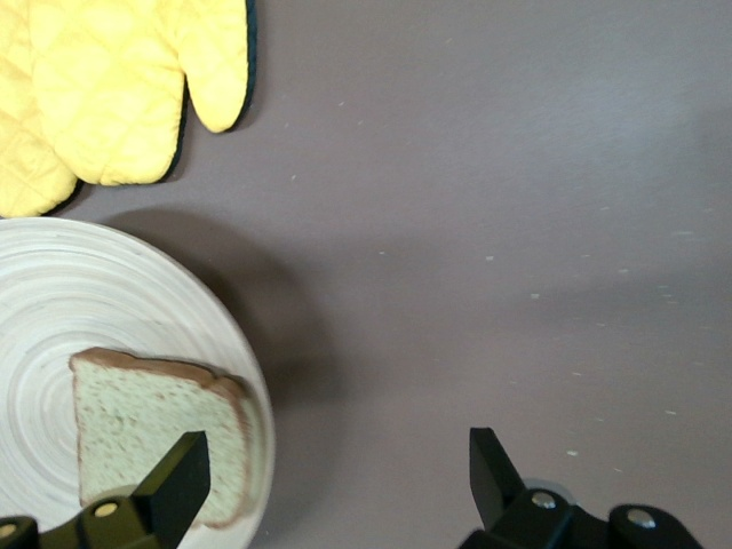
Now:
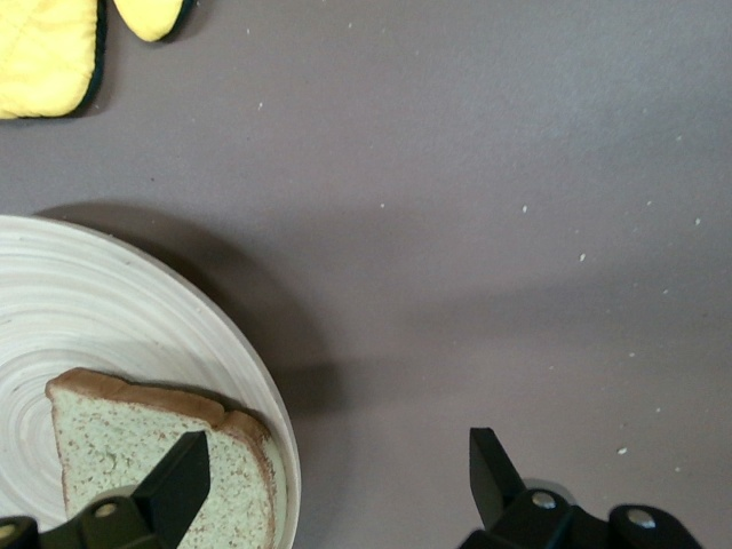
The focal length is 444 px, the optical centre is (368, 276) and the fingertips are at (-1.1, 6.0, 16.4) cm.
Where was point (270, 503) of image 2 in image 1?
[248, 452]
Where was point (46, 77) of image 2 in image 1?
[144, 157]
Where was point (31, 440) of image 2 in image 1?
[52, 412]
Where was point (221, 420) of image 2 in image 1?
[209, 381]
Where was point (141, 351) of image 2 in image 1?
[145, 331]
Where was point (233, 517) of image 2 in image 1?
[216, 466]
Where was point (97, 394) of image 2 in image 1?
[110, 363]
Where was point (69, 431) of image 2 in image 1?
[86, 398]
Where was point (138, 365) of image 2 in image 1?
[143, 343]
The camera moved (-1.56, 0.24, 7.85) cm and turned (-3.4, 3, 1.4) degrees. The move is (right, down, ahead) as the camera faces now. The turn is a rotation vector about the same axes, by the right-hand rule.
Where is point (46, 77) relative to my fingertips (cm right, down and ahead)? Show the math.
Same point in image 1: (144, 157)
Lens distortion: small
Without the rotation = (144, 157) rotated by (3.4, -3, -1.4) degrees = (106, 130)
Shift in x = 106 - 46 = 60 px
Pixels from centre = 106 - 368 = -262 px
Depth = (focal length * move right - pixels from centre * move ahead) / shift = (444 * (-1.56) - (-262) * 7.85) / 60 = (-692.64 - (-2056.7)) / 60 = 1364.06 / 60 = 22.7 cm
Right of the camera ~ -16.7 cm
Down from the camera ~ -10.4 cm
From the fingertips = (right, down, depth) - fingertips = (-16.7, -10.4, 22.7) - (-1.1, 6.0, 16.4) = (-15.6, -16.4, 6.3) cm
Between the fingers? no
